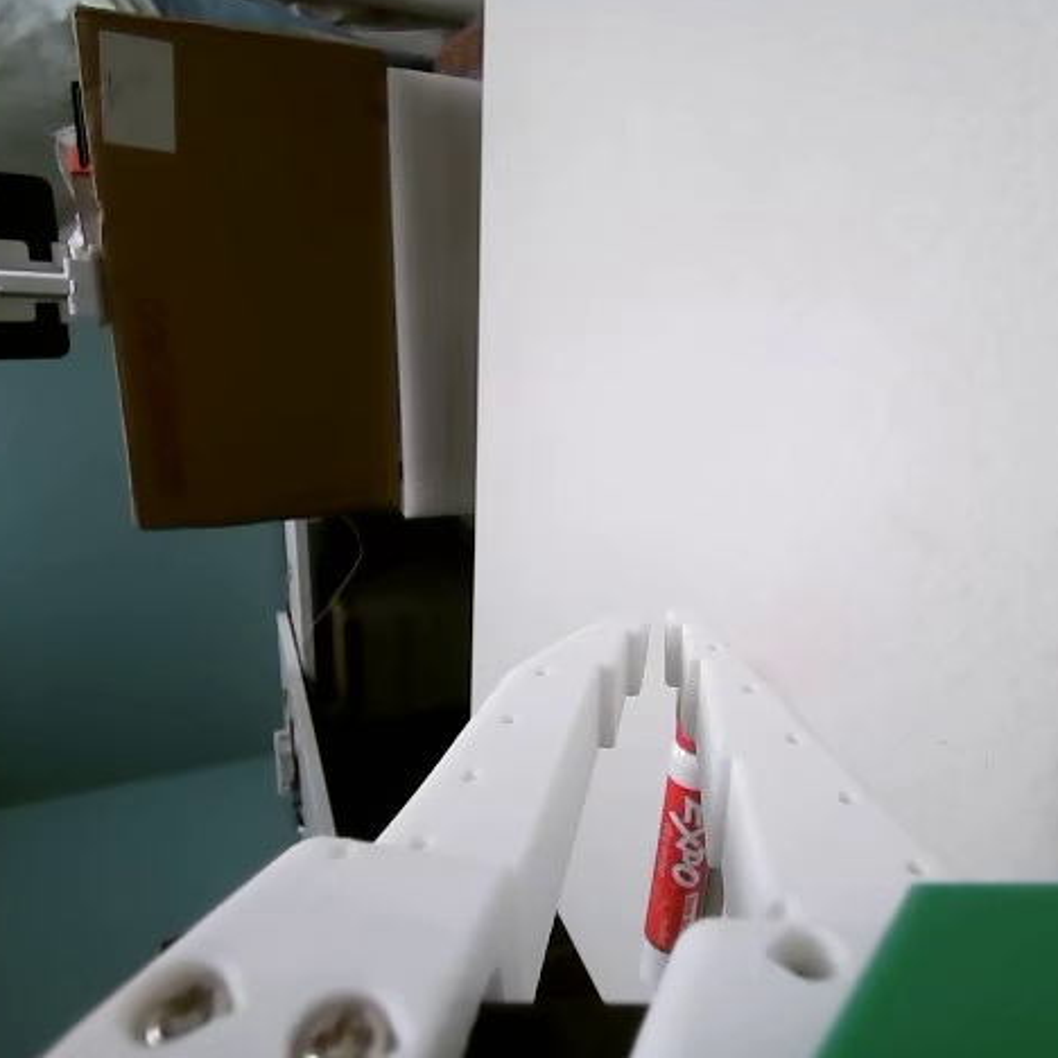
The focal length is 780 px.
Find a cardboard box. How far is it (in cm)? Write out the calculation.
Pixel: (238, 141)
Endpoints: (271, 33), (297, 517)
Size in pixels = √((297 - 271)² + (517 - 33)²) = 485 px
True size ≈ 46.4 cm
Distance = focal length × true size / size in pixels = 780 × 46.4 / 485 = 74.6 cm
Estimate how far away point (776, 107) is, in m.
0.20
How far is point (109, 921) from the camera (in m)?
3.02
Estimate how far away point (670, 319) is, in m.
0.26
